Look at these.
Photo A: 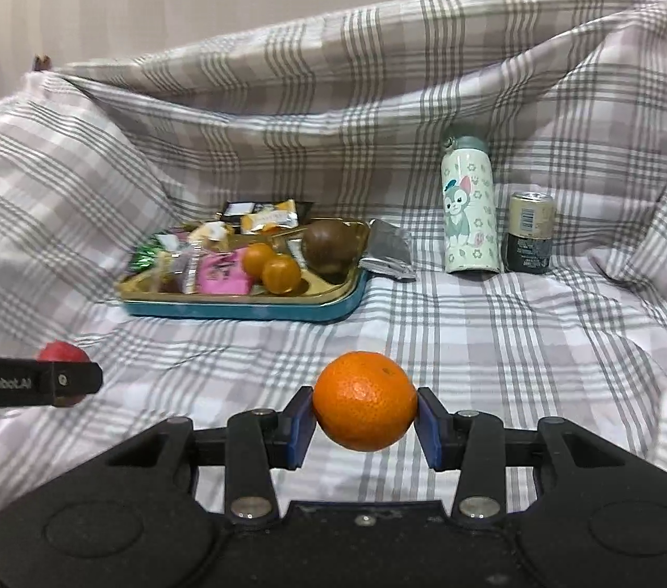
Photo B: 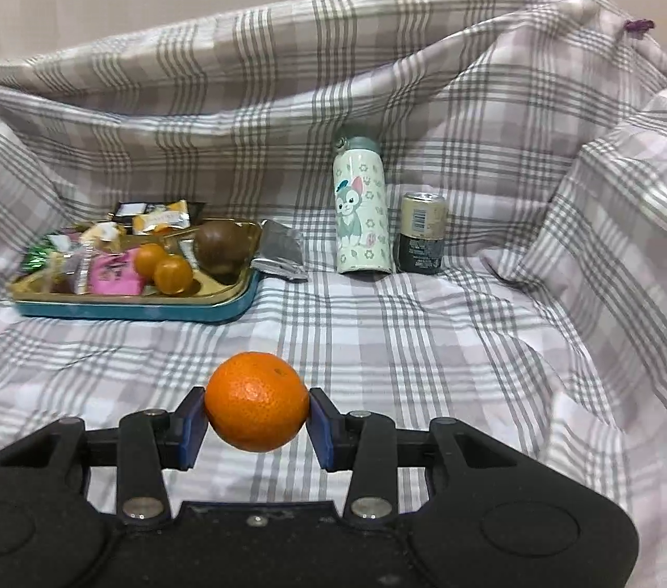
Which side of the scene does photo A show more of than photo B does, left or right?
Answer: Left
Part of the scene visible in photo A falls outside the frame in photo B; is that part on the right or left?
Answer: Left
